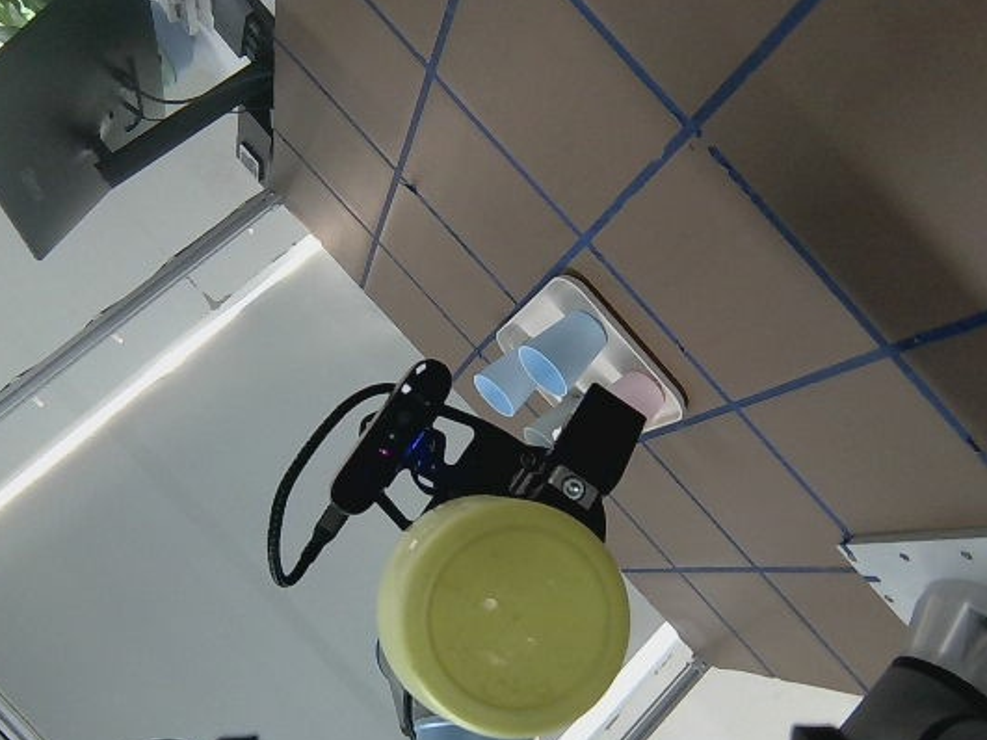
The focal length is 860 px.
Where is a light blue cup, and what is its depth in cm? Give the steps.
Position in the image: (554, 356)
Endpoints: (533, 379), (595, 317)
Apparent span = √((595 − 533)² + (379 − 317)²) = 88 px
Real span ≈ 10.2 cm
Depth = focal length × real span / apparent span = 860 × 10.2 / 88 = 99.7 cm
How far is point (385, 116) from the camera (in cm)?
104.9
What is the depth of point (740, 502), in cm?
106.7
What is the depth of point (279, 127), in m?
1.330
